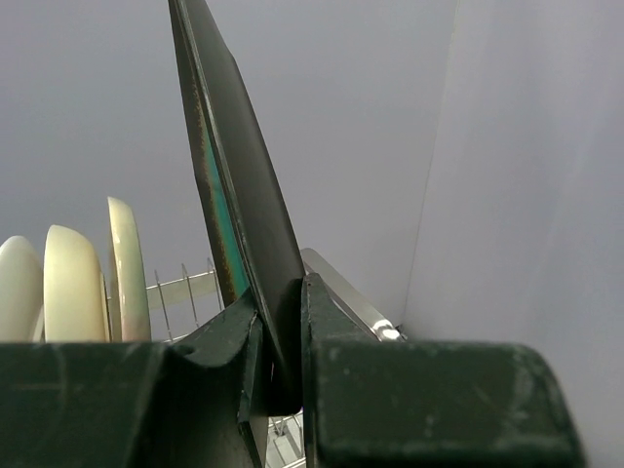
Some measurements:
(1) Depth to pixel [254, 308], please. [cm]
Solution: 10.3 centimetres, roughly.
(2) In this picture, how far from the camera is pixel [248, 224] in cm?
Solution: Looks like 12.0 centimetres.
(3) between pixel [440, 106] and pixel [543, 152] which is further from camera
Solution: Pixel [440, 106], it's more distant.
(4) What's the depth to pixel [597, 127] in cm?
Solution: Roughly 49.5 centimetres from the viewpoint.
